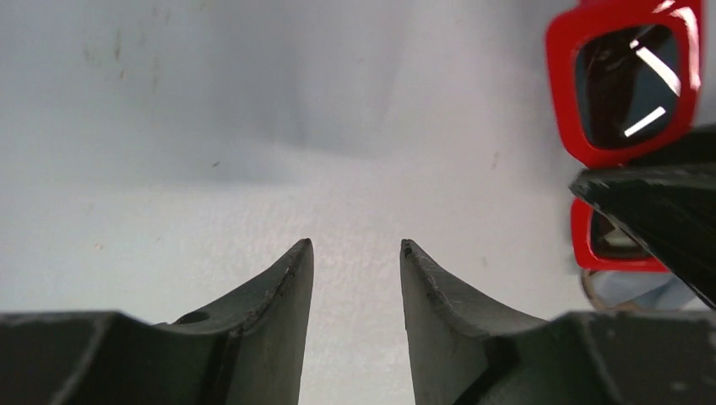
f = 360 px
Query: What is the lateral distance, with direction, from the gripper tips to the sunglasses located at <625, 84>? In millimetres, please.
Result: right by 103 millimetres
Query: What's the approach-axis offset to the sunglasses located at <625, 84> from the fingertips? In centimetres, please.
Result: 4.1 centimetres
